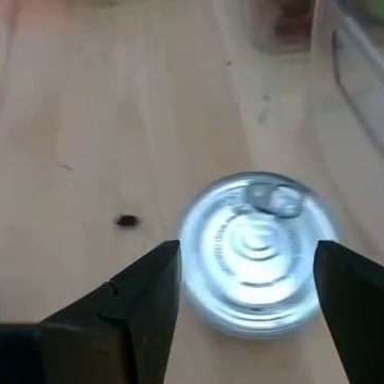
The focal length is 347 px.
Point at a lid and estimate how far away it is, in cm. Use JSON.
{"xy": [260, 251], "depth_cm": 16.5}
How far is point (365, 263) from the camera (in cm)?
8.5
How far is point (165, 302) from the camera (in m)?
0.084
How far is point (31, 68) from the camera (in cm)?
29.7
